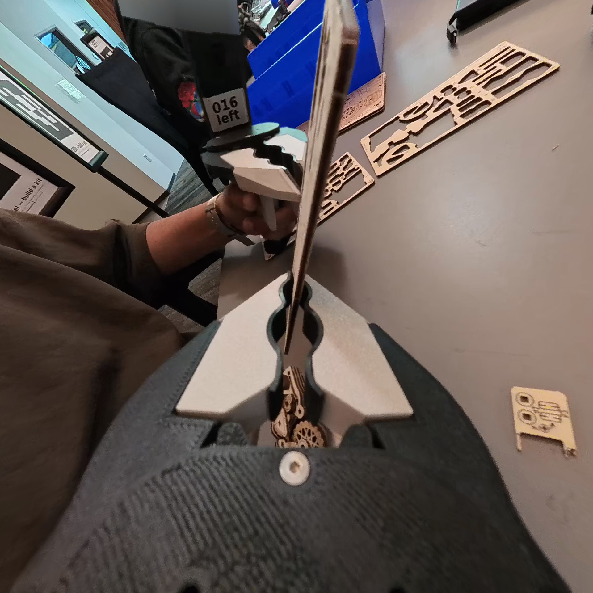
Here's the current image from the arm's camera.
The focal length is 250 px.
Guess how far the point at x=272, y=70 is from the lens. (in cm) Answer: 38.5 cm
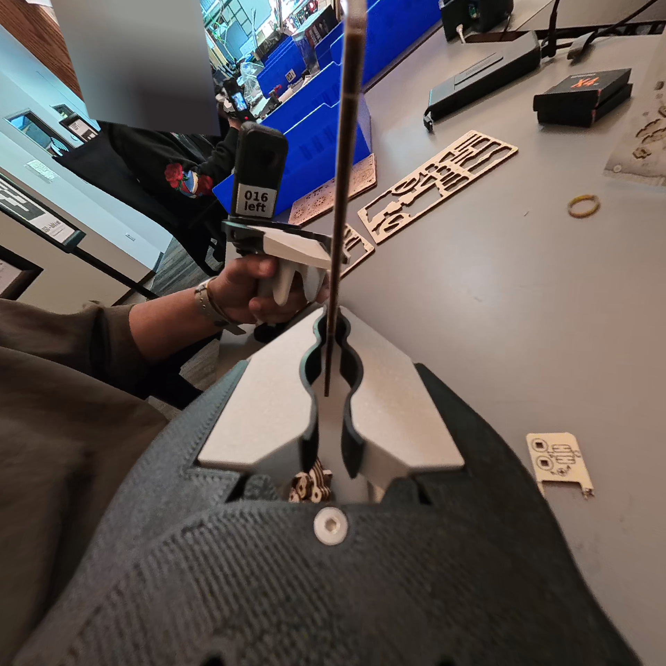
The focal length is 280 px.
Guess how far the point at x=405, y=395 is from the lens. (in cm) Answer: 8.2 cm
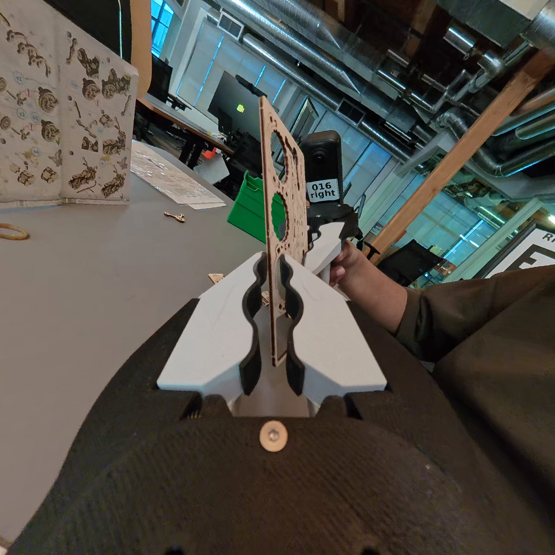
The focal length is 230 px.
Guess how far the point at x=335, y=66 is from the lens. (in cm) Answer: 418.5 cm
